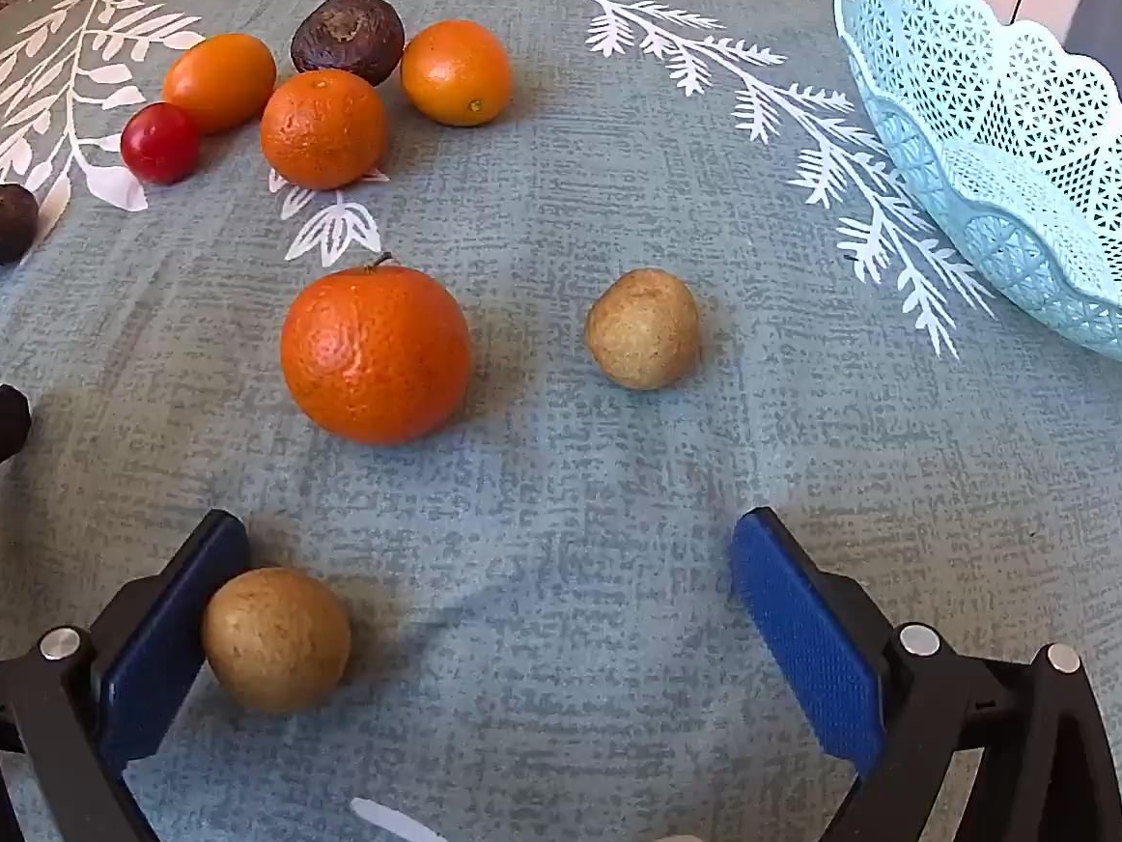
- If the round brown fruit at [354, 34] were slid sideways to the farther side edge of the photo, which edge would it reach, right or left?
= right
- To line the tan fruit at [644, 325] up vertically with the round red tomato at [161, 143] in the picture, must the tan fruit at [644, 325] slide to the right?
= no
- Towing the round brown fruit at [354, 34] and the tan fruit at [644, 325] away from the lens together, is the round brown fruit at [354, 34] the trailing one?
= no
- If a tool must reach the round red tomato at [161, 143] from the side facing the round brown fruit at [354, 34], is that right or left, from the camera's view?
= right
